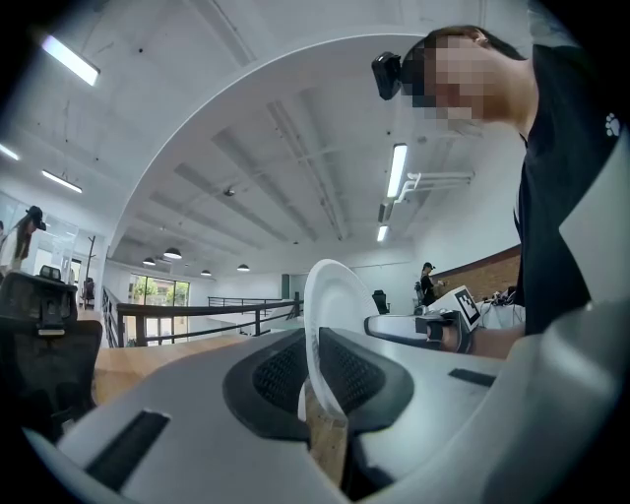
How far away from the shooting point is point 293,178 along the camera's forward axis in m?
3.32

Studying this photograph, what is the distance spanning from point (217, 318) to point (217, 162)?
8440 millimetres

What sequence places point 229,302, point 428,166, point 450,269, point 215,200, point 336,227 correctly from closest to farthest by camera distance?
1. point 428,166
2. point 450,269
3. point 215,200
4. point 336,227
5. point 229,302

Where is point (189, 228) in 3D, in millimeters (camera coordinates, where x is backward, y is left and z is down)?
(-4878, 4989, -1004)

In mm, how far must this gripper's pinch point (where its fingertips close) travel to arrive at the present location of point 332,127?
2849

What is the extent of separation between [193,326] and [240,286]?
3.82m

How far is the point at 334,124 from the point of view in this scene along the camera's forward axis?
1.94 meters

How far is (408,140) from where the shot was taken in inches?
64.10

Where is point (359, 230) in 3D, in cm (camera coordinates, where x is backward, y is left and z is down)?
(-586.8, -184.0, -94.2)

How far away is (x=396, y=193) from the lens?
2.63 metres

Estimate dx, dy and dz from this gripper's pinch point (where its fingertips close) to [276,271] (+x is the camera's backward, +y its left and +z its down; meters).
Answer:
(-7.230, 1.946, 0.821)

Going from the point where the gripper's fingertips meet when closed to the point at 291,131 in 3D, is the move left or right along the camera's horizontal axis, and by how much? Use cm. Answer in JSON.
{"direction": "left", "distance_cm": 35.2}

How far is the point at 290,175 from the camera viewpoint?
3.21 meters

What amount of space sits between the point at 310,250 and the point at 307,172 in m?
4.54

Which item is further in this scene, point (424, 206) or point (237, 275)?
point (237, 275)

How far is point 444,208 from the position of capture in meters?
3.22

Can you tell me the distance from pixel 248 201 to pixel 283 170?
5.655 ft

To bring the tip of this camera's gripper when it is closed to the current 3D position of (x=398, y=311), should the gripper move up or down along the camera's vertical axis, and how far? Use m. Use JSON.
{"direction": "down", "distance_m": 2.298}

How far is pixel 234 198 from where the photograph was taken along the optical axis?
12.917 feet

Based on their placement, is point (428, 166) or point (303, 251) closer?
point (428, 166)

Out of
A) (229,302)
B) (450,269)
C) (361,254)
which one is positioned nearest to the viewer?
(450,269)

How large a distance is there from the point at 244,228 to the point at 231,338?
528.3 cm

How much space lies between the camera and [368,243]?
6302 mm

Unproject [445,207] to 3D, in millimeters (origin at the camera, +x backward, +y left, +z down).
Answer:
(-3173, -3550, -1272)

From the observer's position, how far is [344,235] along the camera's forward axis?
5.98 meters

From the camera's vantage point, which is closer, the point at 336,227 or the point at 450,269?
the point at 450,269

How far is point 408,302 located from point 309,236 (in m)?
4.94
